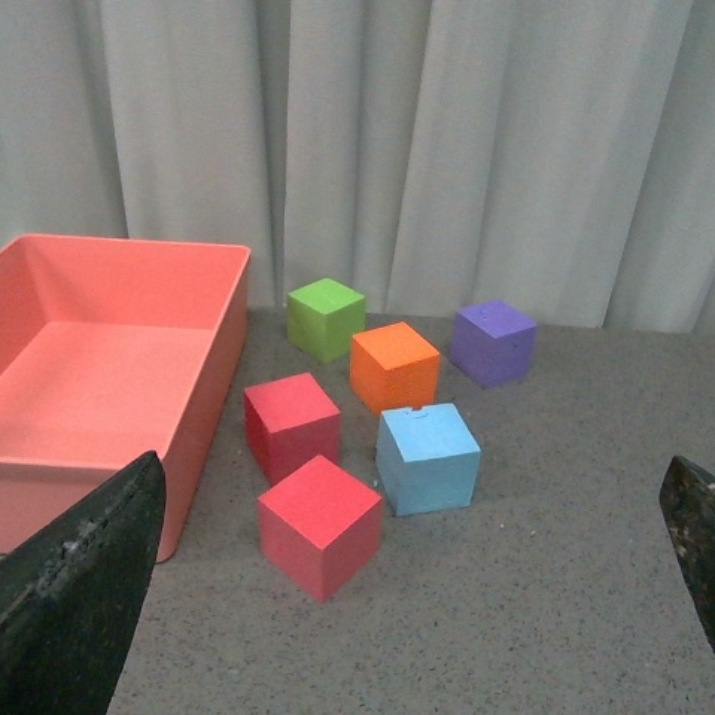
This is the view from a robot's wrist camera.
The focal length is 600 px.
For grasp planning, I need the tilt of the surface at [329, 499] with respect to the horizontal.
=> About 1°
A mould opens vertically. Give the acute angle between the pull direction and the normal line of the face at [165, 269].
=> About 89°
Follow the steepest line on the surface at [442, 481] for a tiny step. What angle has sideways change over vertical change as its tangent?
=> About 1°
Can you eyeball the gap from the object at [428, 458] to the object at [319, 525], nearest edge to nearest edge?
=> About 4 cm
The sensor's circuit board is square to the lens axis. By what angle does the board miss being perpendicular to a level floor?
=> About 33°
